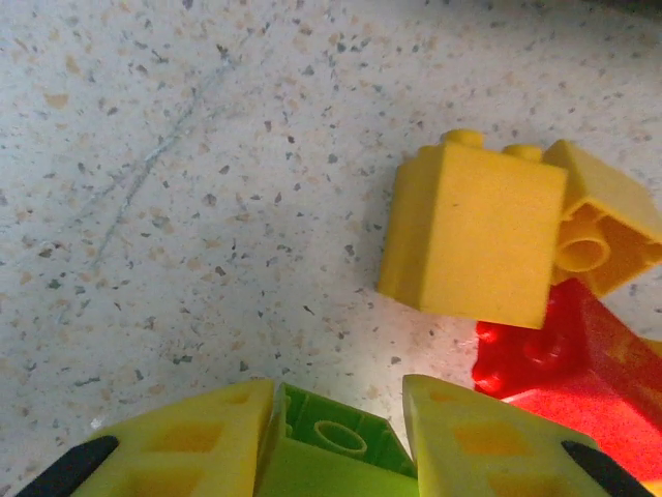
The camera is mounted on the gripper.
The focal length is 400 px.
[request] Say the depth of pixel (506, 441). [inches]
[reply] Estimated at 2.7in.
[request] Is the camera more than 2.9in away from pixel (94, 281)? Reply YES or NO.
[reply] YES
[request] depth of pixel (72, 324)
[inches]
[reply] The camera is 4.1in from pixel (72, 324).
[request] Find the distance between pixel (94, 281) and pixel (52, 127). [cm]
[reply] 4.1cm
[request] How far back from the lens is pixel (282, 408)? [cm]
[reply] Close to 8.6cm.
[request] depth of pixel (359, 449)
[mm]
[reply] The depth is 83mm.
